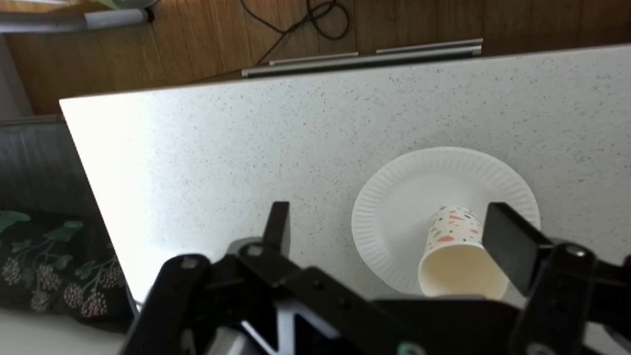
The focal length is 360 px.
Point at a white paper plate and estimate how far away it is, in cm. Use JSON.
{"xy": [439, 176], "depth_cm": 44.2}
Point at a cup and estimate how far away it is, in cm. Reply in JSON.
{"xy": [459, 270], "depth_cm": 37.1}
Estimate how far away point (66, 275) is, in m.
1.000
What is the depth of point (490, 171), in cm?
42.0
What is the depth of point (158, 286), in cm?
9.8
